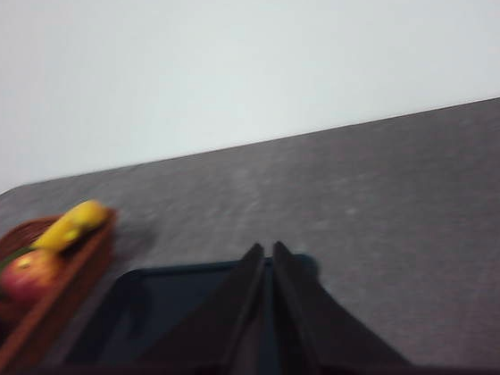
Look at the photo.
Horizontal and vertical move so the jaws point at the black tray at (153, 304)? In centimeters, please. Answer: left by 13.3cm and down by 25.9cm
How much more must the gripper move forward for its fingers to be level with the black tray at (153, 304)? In centimeters, please. Answer: 27.7cm
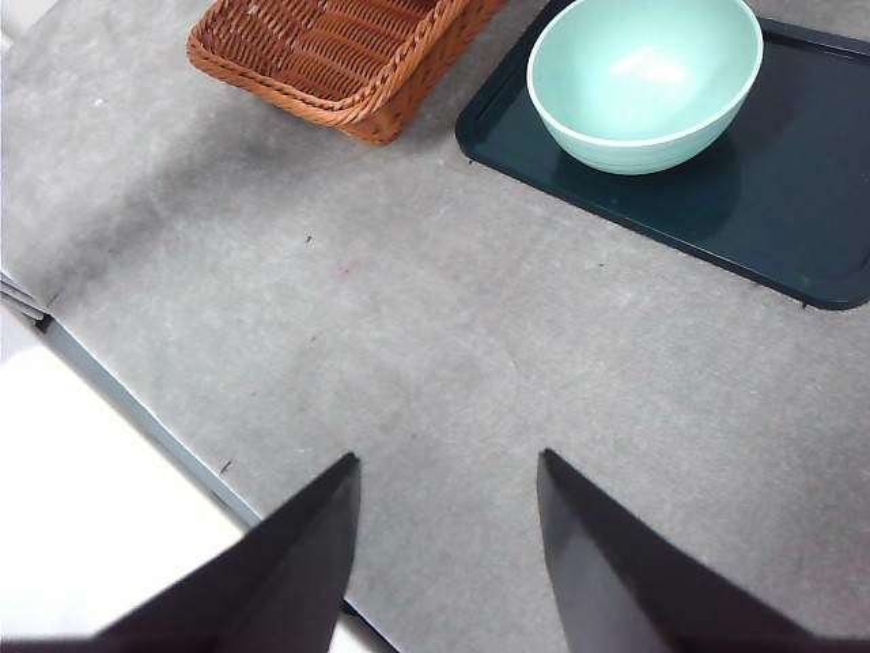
Horizontal and vertical move so the jaws point at the bowl at (642, 80)? In centimeters, please. Answer: right by 12.1cm and up by 7.5cm
How much more must the gripper move forward for its fingers to be level with the basket at (341, 56)? In centimeters, please. Answer: 41.6cm
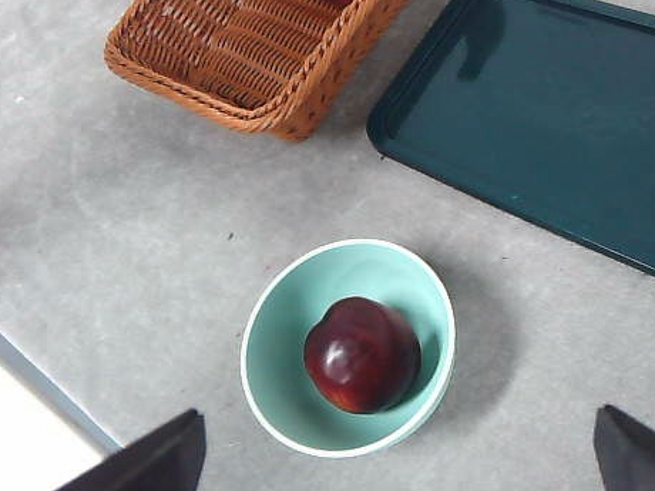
Horizontal and vertical move so the jaws point at the dark green tray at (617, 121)? In centimeters, please. Answer: right by 13.5cm and up by 1.6cm
How much more must the gripper move forward for its fingers to be level with the bowl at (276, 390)? In centimeters, please. Answer: 21.7cm
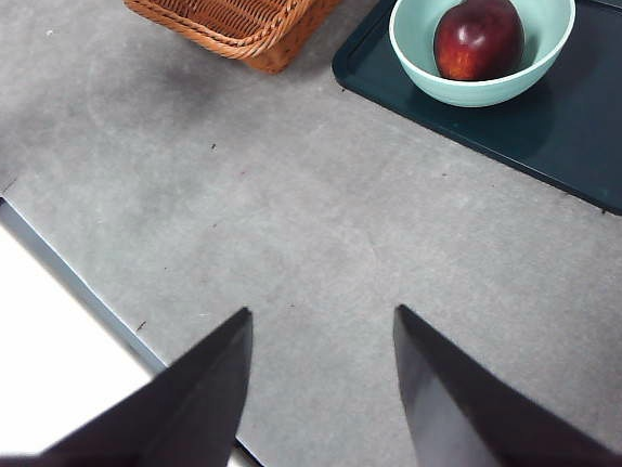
Horizontal and vertical move so the jaws point at the plum? In centimeters, please. Answer: right by 10.5cm and up by 6.0cm
How much more must the gripper move forward for its fingers to be level with the dark tray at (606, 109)? In centimeters, please. Answer: 23.6cm
